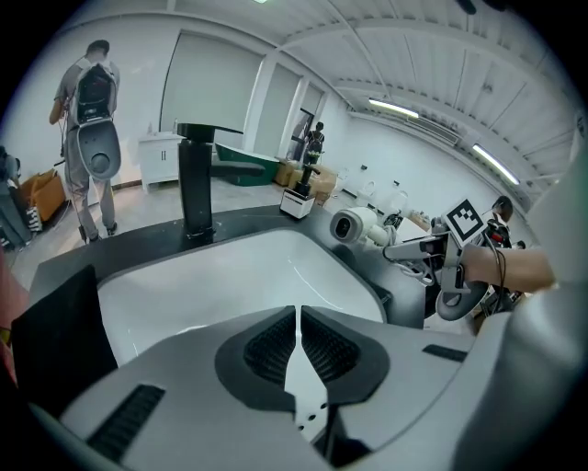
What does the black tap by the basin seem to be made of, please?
Black-coated metal

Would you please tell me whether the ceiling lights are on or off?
Switched on

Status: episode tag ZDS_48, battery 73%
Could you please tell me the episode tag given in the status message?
ZDS_48

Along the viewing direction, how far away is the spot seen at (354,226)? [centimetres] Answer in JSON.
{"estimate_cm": 24.9}

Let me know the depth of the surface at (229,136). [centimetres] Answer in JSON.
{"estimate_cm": 215.4}

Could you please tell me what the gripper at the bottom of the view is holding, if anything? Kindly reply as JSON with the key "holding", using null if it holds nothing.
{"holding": null}

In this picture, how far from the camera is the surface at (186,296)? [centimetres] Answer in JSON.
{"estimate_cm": 15.7}

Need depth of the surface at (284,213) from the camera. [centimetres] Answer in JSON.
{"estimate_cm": 37.7}

